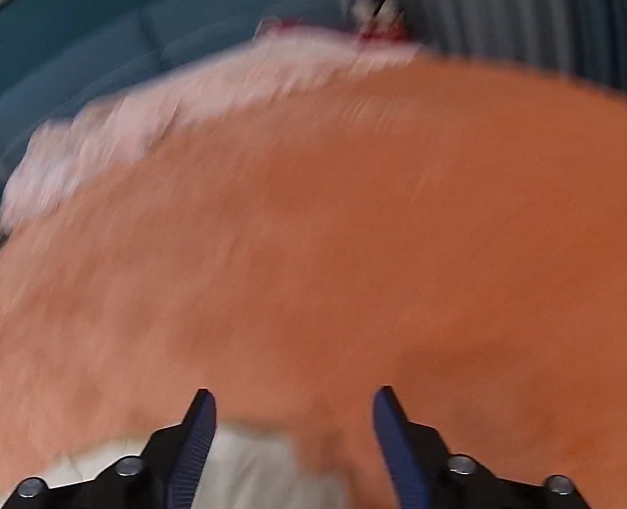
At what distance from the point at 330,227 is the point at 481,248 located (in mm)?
149

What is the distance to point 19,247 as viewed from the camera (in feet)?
2.708

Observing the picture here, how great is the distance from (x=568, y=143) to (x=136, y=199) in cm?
77.4

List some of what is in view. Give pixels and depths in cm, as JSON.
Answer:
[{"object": "teal headboard", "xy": [155, 50], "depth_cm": 132.5}]

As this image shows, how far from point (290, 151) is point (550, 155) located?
406 millimetres

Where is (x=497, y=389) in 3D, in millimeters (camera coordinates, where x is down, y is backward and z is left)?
(73, -172, -106)

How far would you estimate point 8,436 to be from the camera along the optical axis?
23.8cm

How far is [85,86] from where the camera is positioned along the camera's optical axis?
1254mm

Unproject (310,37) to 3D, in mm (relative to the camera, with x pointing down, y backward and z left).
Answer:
(-870, -1225, -2)

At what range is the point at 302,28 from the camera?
55.48 inches

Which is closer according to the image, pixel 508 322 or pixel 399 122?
pixel 508 322

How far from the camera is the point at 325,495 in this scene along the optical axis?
0.494 ft

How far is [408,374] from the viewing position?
19.9cm

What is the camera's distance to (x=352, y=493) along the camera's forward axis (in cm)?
14.9

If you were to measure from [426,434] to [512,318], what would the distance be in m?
0.159

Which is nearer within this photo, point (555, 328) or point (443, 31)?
point (555, 328)

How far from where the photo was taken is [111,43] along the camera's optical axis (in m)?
1.242

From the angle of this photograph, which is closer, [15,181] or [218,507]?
[218,507]
